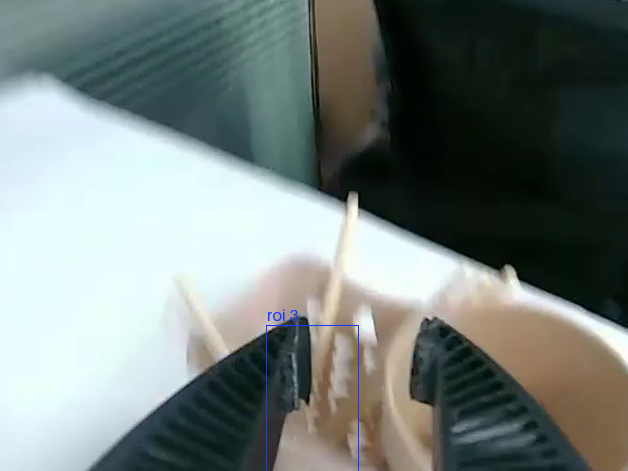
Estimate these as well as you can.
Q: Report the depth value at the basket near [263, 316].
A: Somewhere near 23.6 cm.
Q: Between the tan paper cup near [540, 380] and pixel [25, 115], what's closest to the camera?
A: Pretty sure it's the tan paper cup near [540, 380].
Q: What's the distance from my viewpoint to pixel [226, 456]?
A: Roughly 9.0 cm.
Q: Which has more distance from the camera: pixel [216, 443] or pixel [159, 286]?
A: Pixel [159, 286] is further.
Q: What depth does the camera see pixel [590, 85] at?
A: Around 49.2 cm.
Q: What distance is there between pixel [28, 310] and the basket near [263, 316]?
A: About 24.5 cm apart.
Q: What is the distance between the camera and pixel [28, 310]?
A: Approximately 40.6 cm.
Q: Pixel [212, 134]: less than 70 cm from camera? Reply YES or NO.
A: NO
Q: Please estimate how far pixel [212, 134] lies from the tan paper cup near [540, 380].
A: About 89.9 cm, straight-line.
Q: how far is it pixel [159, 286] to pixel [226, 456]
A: approx 34.7 cm
